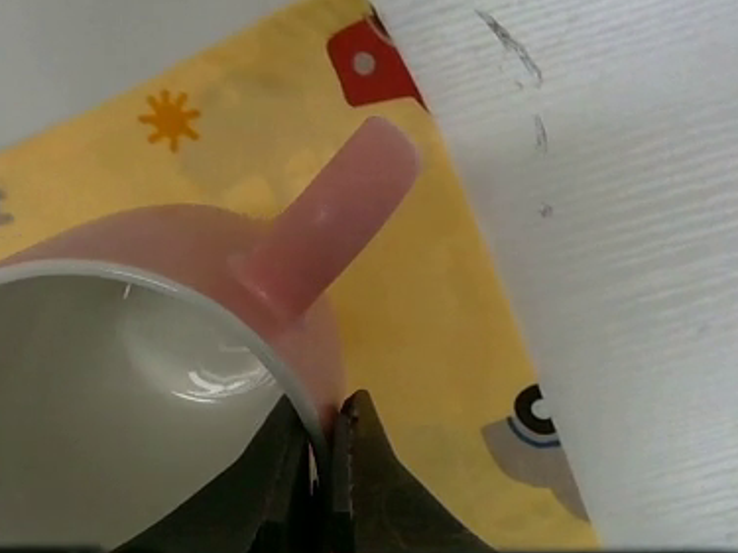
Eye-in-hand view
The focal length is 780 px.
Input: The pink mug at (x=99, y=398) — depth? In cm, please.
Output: 19.1 centimeters
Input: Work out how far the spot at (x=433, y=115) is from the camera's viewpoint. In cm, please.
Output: 24.0 centimeters
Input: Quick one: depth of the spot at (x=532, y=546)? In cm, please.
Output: 26.2 centimeters
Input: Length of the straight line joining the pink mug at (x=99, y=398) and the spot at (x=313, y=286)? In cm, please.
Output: 7.6 centimeters
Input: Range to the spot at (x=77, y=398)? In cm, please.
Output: 18.6 centimeters
